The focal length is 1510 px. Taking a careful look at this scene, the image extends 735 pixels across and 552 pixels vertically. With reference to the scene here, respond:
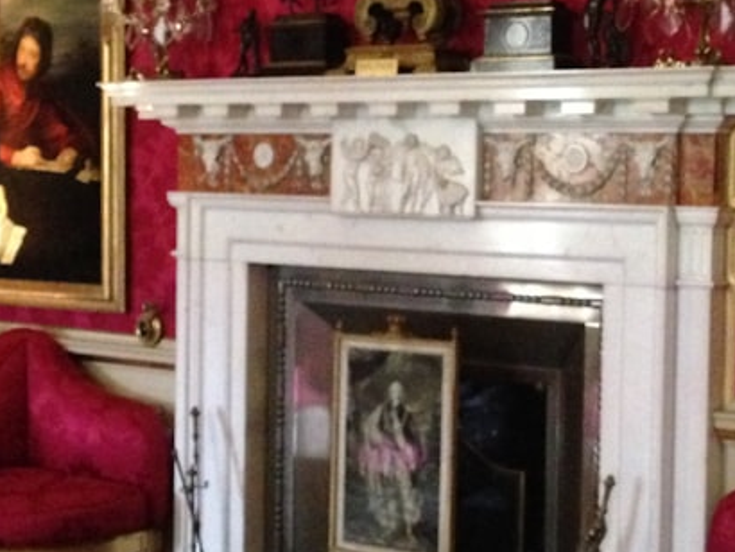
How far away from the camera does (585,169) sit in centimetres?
466

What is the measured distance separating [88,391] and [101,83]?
1222 mm

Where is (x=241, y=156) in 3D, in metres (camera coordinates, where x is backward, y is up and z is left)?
(-5.46, 0.43, 0.46)

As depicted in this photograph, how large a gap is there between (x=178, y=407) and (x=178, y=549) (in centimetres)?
54

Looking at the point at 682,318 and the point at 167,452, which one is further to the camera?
the point at 167,452

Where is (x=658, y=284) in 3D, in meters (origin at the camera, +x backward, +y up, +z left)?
(-4.51, -0.02, -0.87)

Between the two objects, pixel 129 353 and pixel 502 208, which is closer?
pixel 502 208

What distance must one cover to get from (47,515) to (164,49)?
176 centimetres

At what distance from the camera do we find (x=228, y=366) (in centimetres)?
555

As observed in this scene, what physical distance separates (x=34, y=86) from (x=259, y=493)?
1994 mm

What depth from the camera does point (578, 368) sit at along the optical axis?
483 cm

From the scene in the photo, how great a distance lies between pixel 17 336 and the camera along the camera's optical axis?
6226 millimetres

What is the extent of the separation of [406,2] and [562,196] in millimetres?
895

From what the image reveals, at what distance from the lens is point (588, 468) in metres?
4.80

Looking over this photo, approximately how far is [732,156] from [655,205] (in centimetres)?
28

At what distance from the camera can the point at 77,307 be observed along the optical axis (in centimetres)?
620

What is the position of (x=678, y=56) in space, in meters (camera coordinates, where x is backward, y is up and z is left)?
(-4.70, 0.68, -0.97)

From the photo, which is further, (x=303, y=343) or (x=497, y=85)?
(x=303, y=343)

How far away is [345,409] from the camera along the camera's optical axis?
524 centimetres

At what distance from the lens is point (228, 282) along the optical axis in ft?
18.1

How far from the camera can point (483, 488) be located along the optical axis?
5068 millimetres
